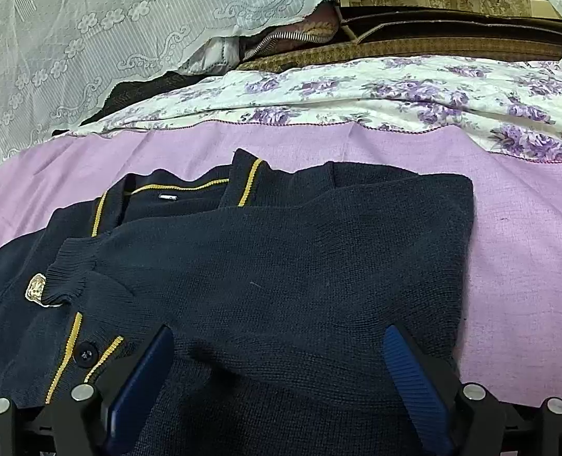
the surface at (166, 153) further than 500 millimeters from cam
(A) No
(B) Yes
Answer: A
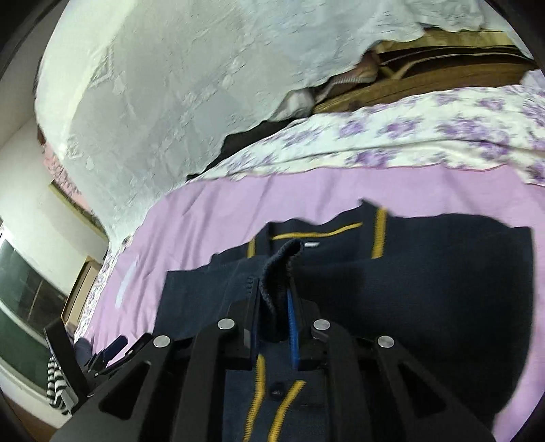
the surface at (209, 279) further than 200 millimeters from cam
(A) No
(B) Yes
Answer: B
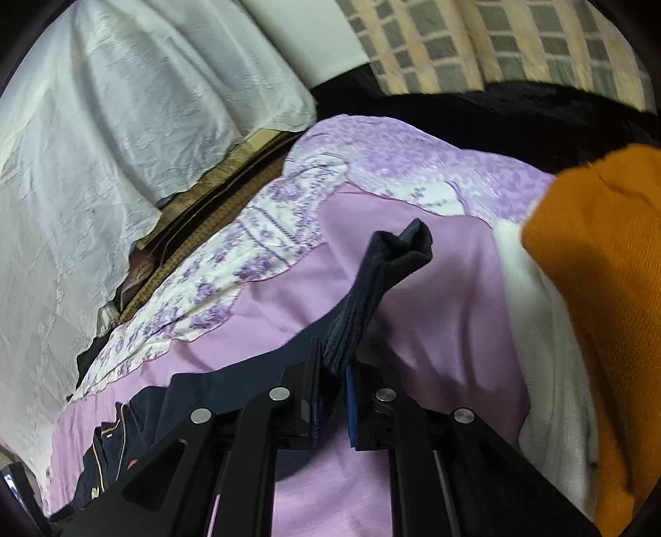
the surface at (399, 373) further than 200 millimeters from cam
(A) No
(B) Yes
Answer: A
